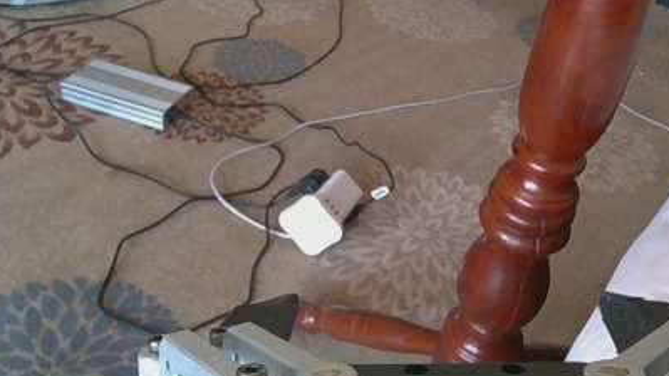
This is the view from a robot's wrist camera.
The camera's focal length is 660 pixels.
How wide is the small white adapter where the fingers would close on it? Measured across, the small white adapter comes to 0.10 m.
